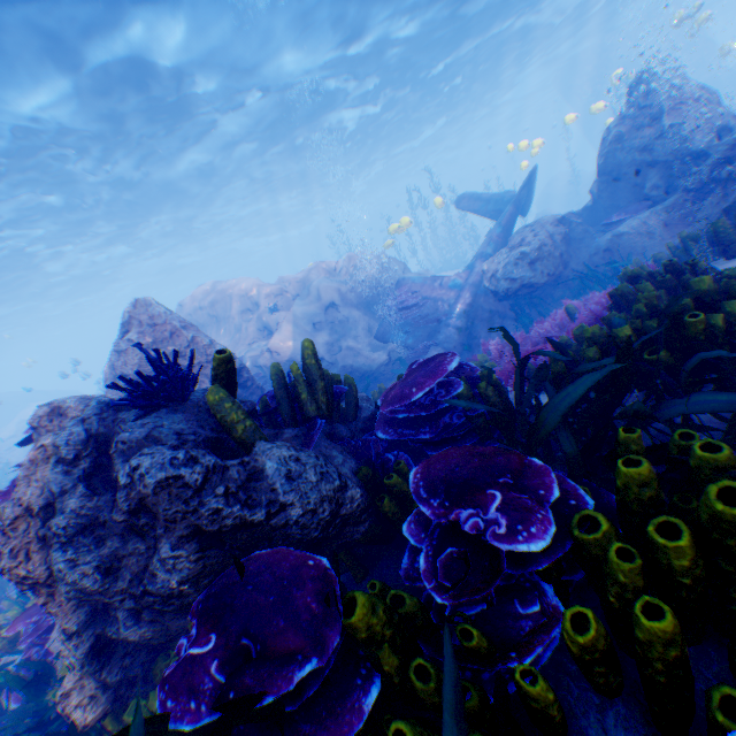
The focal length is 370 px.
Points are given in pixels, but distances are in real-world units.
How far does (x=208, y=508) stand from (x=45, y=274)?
122 feet

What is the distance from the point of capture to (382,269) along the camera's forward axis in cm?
1455

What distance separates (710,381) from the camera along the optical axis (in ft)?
7.08

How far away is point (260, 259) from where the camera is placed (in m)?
75.1

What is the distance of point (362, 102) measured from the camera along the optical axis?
2372 centimetres

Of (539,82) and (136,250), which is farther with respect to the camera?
(539,82)

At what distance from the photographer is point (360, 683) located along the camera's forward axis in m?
1.57

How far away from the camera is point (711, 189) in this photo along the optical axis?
809cm

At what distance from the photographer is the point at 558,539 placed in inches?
66.7

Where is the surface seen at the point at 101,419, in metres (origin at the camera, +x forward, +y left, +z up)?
(3.02, 2.18, -0.42)

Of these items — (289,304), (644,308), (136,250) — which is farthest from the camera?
(136,250)

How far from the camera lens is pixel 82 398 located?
424 cm

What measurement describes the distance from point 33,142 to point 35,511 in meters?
18.4

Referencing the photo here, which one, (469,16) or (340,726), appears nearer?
(340,726)

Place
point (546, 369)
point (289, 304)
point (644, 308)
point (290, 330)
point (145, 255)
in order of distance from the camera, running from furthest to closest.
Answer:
point (145, 255) > point (289, 304) > point (290, 330) > point (644, 308) > point (546, 369)

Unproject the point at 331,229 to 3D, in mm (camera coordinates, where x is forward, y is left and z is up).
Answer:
(78312, 7709, 29490)

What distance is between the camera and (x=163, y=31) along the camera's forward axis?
39.0ft

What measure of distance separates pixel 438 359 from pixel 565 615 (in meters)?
2.40

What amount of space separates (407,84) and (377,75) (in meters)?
4.00

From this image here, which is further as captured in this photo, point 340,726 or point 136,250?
point 136,250

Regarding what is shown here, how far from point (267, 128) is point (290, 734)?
25787 mm

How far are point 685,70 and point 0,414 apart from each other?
222ft

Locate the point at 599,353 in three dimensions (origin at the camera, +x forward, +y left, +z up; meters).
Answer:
(2.93, -1.85, 0.11)
